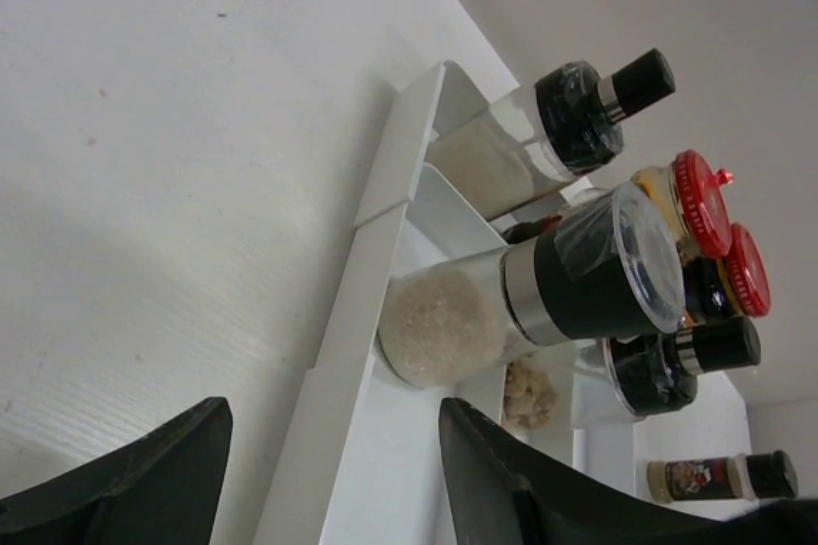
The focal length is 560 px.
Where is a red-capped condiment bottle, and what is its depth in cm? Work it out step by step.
Location: (685, 190)
Opposite edges: (672, 162), (726, 251)
Size in the image = √((726 - 672)² + (251 - 162)²) = 104 px
True size ≈ 6.0 cm
Distance = focal length · true size / size in the image = 560 · 6.0 / 104 = 32.3 cm
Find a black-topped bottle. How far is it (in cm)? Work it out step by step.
Location: (553, 130)
Opposite edges: (533, 86), (582, 175)
Size in the image = √((582 - 533)² + (175 - 86)²) = 102 px
True size ≈ 5.5 cm
Distance = focal length · true size / size in the image = 560 · 5.5 / 102 = 30.2 cm
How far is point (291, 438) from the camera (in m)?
0.24
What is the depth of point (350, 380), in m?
0.23
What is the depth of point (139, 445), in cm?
10.7
